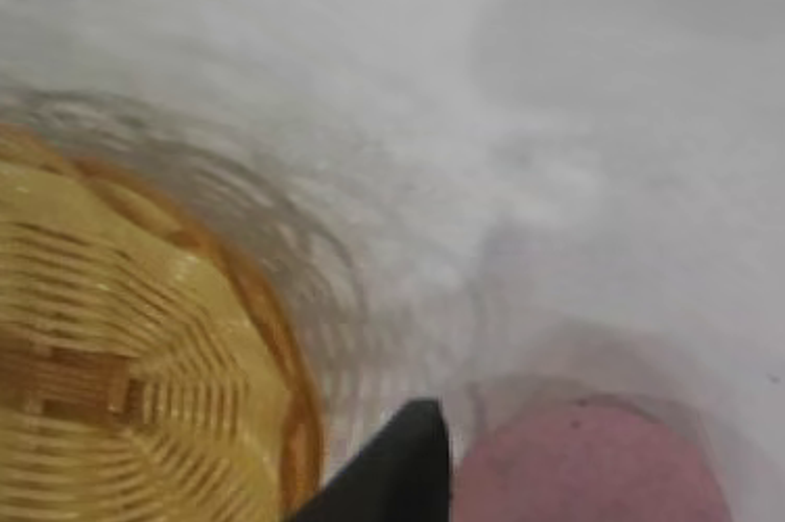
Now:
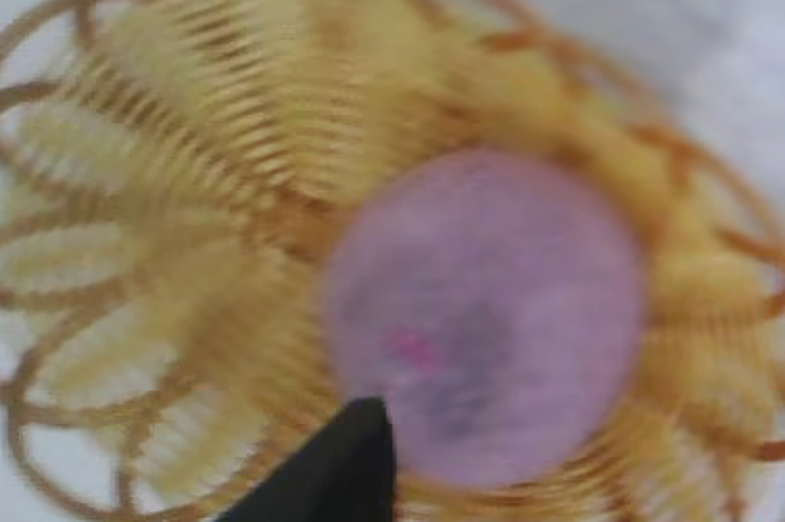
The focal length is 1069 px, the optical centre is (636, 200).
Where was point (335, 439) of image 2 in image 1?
on the gripper
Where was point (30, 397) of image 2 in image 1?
out of view
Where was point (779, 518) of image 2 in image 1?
hidden
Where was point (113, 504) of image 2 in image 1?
out of view
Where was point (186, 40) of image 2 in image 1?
out of view
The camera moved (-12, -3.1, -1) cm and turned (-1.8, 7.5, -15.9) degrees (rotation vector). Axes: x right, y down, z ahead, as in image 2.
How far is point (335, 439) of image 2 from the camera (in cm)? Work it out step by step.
In image 1: it moves with the camera, so can't triangulate
Depth by eye ~ 10.8 cm
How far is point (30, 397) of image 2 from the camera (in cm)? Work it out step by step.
In image 1: out of view, so can't triangulate
Depth by eye ~ 22.4 cm
